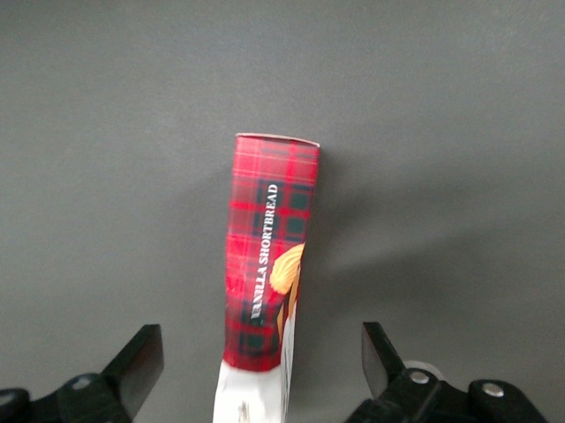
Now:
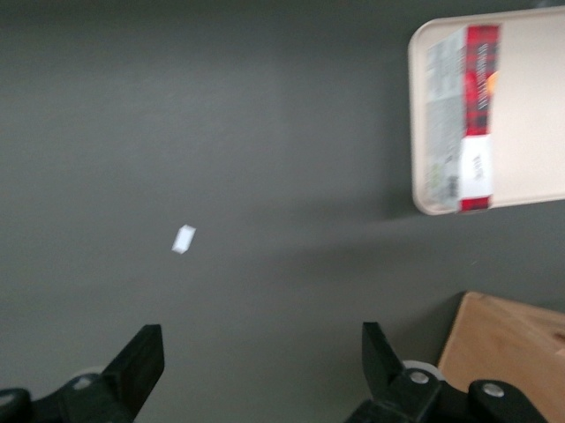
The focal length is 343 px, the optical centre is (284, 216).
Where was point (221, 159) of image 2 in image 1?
[330, 114]
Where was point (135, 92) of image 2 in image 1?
[160, 18]
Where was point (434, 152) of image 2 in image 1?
out of view
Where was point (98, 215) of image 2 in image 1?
[131, 252]
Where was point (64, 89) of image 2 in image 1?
[41, 40]
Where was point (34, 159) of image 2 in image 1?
[17, 174]
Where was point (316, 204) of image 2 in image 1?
[525, 167]
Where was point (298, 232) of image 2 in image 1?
[494, 227]
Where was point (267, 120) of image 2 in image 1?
[409, 19]
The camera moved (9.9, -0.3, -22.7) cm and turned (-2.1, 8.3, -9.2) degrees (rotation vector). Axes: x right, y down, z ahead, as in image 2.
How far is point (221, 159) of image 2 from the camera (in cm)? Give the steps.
Same point in image 1: (330, 114)
Lens distortion: small
Without the rotation = (330, 114) rotated by (2.1, -8.3, 9.2) degrees = (297, 106)
Parallax in x = 297 − 221 = 76 px
Pixels from centre = 297 − 284 = 13 px
Depth = (focal length × move right − pixels from centre × move ahead) / parallax = (343 × 9.9 − 13 × (-22.7)) / 76 = (3395.7 − (-295.1)) / 76 = 3690.8 / 76 = 48.6 cm
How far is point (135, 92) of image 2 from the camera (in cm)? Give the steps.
Same point in image 1: (160, 18)
Lens distortion: small
Without the rotation = (160, 18) rotated by (2.1, -8.3, 9.2) degrees = (135, -35)
Parallax in y = -35 − 92 = -127 px
Pixels from centre = -35 − 216 = -251 px
Depth = (focal length × move down − pixels from centre × move ahead) / parallax = (343 × (-0.3) − (-251) × (-22.7)) / (-127) = (-102.9 − 5697.7) / (-127) = -5800.6 / (-127) = 45.7 cm
